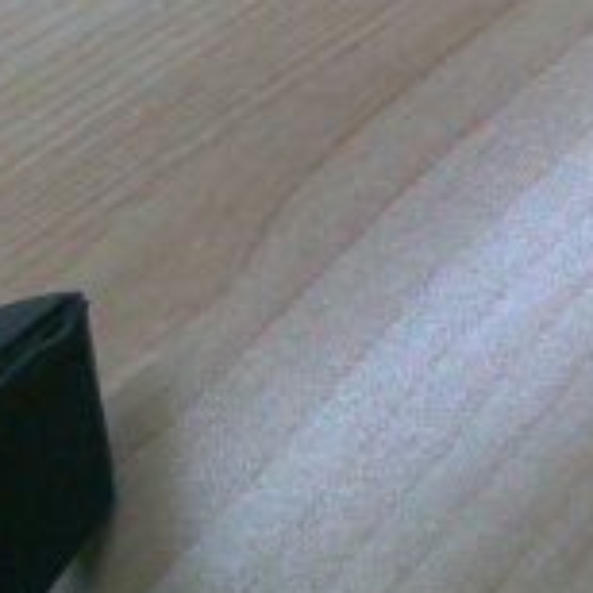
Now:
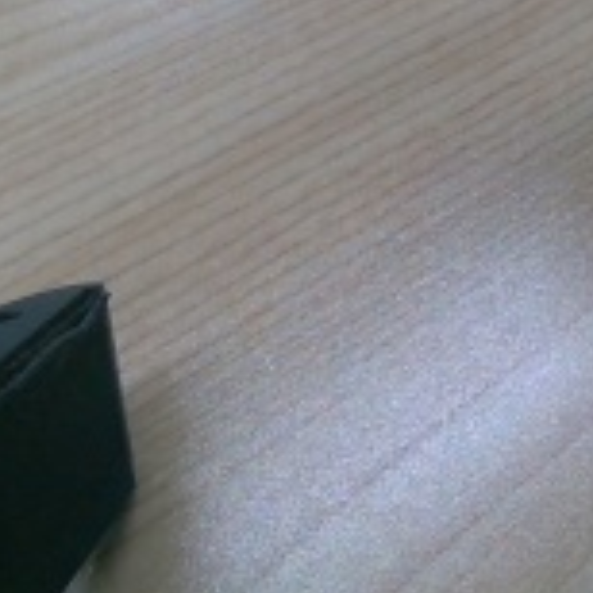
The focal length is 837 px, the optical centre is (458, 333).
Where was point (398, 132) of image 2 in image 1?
out of view
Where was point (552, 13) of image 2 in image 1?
out of view
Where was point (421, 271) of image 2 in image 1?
out of view
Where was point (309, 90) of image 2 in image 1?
out of view
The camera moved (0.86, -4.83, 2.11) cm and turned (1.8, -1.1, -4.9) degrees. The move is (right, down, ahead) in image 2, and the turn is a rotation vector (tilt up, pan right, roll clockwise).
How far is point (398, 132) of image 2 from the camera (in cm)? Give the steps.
In image 1: out of view, so can't triangulate
Estimated depth ≈ 11.6 cm
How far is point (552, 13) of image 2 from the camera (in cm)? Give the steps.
In image 1: out of view, so can't triangulate
Estimated depth ≈ 12.6 cm
